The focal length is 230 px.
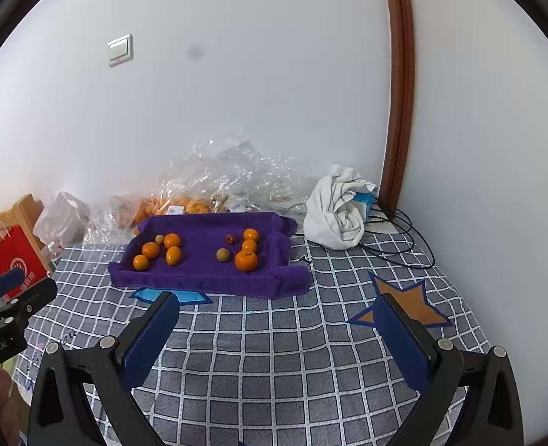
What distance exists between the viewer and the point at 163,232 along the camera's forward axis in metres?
0.533

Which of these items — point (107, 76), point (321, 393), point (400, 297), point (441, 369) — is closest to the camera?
point (441, 369)

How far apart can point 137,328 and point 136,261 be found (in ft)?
1.364

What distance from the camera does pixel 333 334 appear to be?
307 millimetres

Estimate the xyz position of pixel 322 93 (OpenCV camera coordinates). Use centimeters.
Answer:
(13.1, -35.7, 54.7)

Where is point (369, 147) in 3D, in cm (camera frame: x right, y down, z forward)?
(29.5, -23.3, 63.7)

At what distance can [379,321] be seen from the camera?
0.097 metres

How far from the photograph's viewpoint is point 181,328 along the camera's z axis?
12.81 inches

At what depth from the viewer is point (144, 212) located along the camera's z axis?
59.8cm

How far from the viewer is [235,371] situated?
26.5cm

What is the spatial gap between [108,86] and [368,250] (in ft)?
2.795

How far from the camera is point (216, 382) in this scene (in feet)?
0.818

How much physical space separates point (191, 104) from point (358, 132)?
0.482 m

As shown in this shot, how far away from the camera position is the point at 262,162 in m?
0.581

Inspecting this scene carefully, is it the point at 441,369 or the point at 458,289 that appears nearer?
the point at 441,369

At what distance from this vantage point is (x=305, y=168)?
0.630 m

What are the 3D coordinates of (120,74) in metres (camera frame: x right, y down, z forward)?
(-0.450, -0.436, 0.449)

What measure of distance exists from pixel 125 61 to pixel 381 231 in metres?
0.862

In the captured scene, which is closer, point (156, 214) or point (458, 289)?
point (458, 289)

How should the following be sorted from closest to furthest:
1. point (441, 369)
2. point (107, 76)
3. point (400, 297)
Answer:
point (441, 369)
point (400, 297)
point (107, 76)

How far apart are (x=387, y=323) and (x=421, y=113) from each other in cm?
62.1

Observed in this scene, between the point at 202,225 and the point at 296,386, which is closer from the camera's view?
the point at 296,386

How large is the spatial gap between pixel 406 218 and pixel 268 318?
50.8cm
